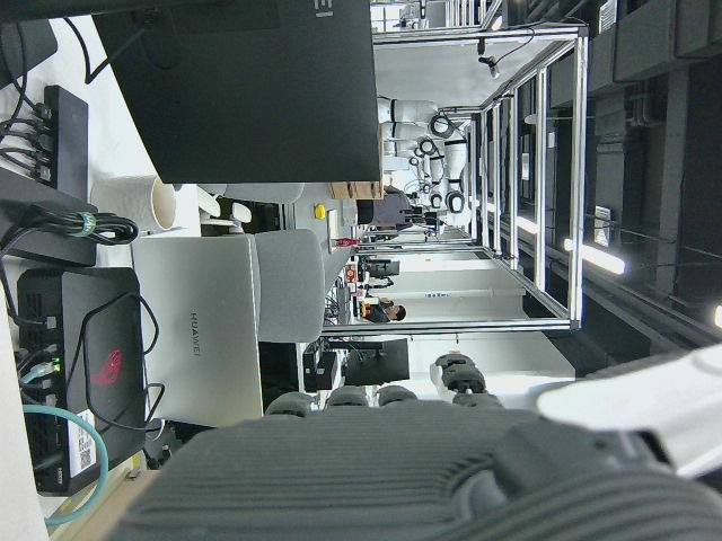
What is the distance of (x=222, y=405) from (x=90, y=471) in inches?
9.49

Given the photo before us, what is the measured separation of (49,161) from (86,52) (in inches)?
6.53

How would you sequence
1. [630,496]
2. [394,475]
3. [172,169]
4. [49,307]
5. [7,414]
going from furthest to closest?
[172,169], [49,307], [7,414], [394,475], [630,496]

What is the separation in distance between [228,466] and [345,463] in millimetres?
22

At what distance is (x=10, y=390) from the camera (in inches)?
18.92

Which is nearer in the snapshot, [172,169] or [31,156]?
[31,156]

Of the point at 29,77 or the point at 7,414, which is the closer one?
the point at 7,414

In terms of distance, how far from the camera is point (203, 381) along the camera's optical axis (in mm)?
849

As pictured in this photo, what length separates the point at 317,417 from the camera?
112mm

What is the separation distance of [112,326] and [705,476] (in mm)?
716

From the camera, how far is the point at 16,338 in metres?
0.608

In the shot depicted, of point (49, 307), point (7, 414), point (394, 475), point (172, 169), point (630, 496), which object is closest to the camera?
point (630, 496)

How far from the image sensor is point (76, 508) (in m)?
0.645

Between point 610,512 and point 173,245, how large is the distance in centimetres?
81.2

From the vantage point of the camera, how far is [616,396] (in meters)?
0.166

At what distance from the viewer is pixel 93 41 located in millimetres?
728

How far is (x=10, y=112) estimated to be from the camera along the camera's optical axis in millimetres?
615

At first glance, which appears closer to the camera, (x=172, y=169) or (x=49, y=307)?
(x=49, y=307)

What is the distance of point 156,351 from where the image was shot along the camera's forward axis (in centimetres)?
84.7

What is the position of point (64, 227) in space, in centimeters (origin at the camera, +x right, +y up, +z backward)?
(-33.8, 5.4, -59.3)

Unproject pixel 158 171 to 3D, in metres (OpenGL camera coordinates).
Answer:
(-0.294, 0.148, -0.754)

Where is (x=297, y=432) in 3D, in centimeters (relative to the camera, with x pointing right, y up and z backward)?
(-1.3, -3.2, -10.5)
